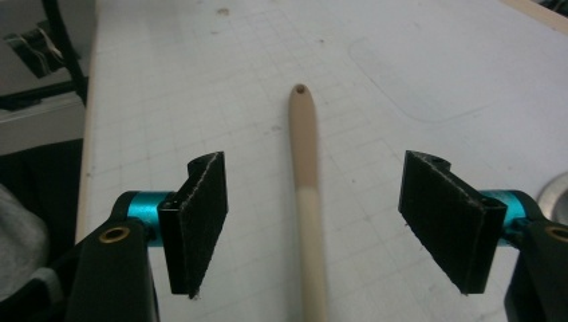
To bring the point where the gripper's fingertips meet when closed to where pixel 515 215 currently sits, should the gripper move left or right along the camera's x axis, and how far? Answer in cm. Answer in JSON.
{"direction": "right", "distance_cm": 4.8}

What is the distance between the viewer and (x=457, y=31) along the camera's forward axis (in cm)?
33.6

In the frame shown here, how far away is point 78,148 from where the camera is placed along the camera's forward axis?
38.4 centimetres

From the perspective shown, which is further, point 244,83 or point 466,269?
point 244,83

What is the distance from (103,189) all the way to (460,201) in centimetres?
24.6

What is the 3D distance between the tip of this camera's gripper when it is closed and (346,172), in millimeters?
120

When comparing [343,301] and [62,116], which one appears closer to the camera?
[343,301]

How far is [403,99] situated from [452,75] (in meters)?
0.064

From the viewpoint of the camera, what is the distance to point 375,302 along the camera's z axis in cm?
17.0

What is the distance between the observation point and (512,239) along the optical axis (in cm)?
6.9

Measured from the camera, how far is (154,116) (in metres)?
0.279

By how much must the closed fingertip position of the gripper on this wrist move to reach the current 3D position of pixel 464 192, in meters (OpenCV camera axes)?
(0.036, 0.001, -0.040)

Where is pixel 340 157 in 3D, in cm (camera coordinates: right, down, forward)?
(4.6, -0.2, 23.5)

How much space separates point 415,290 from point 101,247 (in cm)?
17.2

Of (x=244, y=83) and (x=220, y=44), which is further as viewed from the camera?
(x=220, y=44)

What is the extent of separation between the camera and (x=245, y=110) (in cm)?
27.5

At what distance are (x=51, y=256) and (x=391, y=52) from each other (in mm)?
413

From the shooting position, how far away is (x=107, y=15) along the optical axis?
418 millimetres

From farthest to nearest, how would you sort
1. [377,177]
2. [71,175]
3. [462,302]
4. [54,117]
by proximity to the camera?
[54,117]
[71,175]
[377,177]
[462,302]

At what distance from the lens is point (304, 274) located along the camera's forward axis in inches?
6.98

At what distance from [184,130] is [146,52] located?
0.498ft

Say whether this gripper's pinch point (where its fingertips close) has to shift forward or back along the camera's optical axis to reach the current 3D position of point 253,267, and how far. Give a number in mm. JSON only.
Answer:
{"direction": "forward", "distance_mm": 74}

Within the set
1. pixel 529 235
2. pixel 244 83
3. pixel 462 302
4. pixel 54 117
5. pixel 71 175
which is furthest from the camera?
pixel 54 117

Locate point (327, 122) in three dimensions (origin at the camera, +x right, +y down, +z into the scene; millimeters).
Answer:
(39, -33, 259)

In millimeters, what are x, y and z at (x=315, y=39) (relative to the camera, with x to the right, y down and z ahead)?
(37, -142, 343)

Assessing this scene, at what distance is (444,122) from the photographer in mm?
251

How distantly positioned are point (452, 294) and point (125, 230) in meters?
0.181
